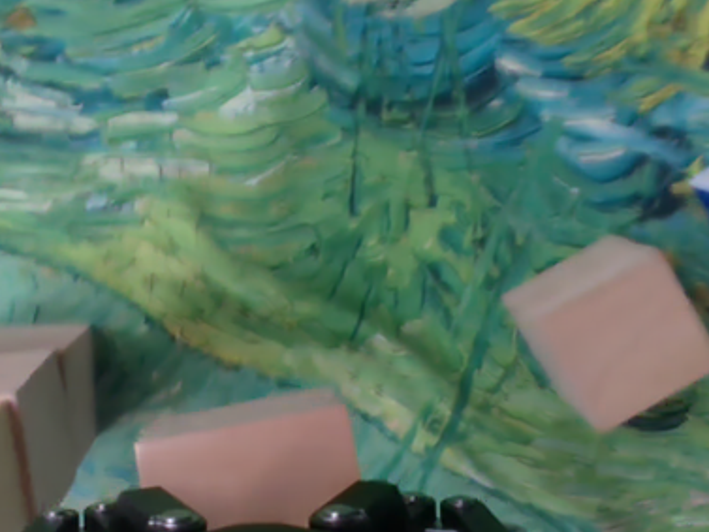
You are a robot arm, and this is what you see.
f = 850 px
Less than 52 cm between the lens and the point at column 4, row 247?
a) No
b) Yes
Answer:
b) Yes
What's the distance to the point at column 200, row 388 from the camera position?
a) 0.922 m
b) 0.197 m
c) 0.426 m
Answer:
c) 0.426 m
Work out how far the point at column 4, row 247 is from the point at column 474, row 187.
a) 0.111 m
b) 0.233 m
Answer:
b) 0.233 m
